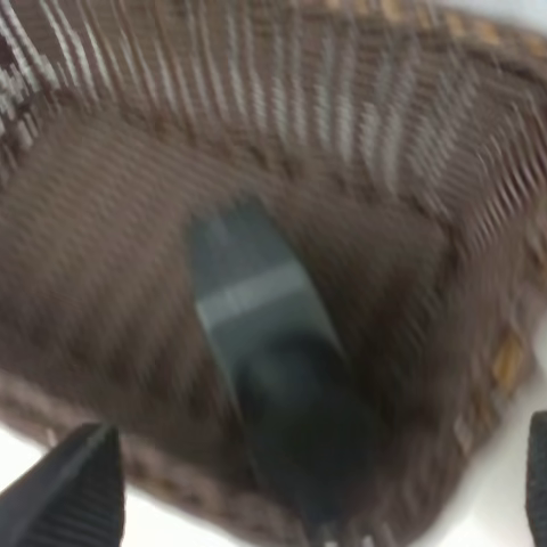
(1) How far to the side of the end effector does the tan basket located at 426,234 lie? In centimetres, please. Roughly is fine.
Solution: Right by 6 centimetres.
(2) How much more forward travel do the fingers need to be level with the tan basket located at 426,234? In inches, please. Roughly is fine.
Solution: 8 inches.
